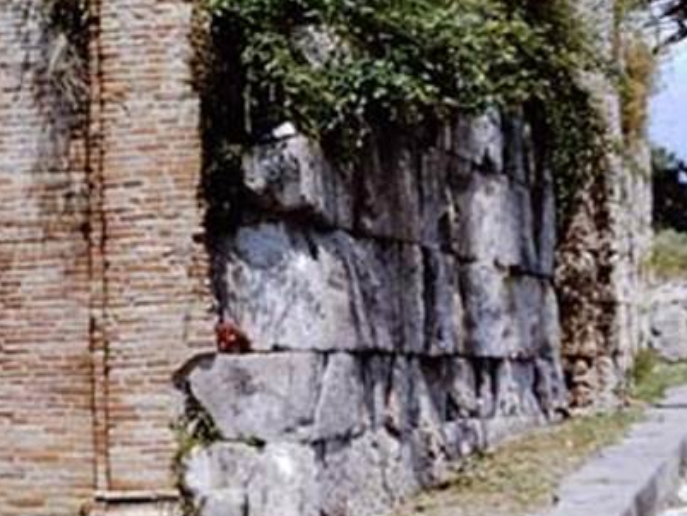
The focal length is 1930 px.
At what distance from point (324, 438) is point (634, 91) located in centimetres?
848

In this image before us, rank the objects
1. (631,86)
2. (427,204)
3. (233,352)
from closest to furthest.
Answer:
(233,352), (427,204), (631,86)

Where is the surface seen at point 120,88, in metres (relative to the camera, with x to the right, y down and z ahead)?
(-1.16, -0.89, 9.99)

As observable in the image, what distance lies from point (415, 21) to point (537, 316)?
17.0ft

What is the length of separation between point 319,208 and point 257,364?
3.09 ft

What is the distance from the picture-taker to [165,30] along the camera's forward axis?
393 inches

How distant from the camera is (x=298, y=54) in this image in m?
10.1

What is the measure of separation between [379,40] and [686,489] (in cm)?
393

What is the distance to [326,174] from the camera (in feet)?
33.6

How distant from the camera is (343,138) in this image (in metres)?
10.3

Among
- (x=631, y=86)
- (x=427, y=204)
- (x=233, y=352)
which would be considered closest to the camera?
(x=233, y=352)

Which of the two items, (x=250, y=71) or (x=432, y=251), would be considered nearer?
(x=250, y=71)

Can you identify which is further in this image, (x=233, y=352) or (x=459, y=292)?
(x=459, y=292)

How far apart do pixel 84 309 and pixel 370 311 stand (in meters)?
1.77

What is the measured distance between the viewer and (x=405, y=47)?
1048 cm

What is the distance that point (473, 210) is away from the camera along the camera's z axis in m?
13.3

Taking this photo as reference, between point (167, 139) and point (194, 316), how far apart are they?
0.93 meters

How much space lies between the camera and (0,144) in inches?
402

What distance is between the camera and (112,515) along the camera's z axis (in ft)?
32.2

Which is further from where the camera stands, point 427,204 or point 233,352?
point 427,204

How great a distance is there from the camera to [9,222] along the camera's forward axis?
10157 millimetres

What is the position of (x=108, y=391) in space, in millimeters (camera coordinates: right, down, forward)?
(-1209, 691, 9890)

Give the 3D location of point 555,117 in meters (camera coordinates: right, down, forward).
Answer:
(1.57, -1.05, 14.66)
